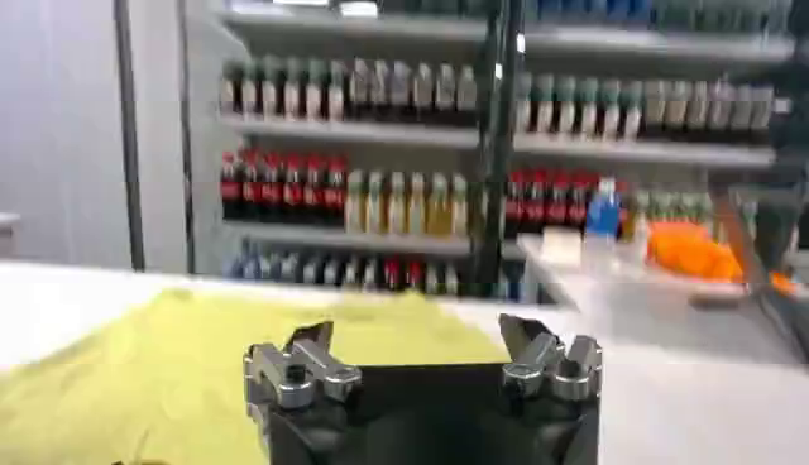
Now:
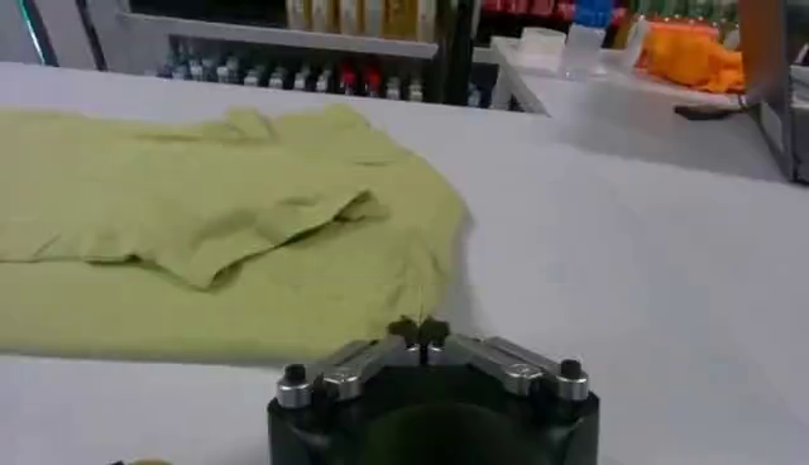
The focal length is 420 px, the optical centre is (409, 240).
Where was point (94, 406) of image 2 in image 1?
out of view
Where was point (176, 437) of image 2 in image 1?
out of view
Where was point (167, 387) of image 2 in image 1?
out of view
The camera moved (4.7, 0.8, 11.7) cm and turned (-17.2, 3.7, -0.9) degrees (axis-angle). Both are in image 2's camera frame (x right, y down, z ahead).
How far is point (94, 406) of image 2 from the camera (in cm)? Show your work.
In image 1: out of view, so can't triangulate
Depth ≈ 19.2 cm
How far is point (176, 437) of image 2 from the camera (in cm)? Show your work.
In image 1: out of view, so can't triangulate
Depth ≈ 18.4 cm
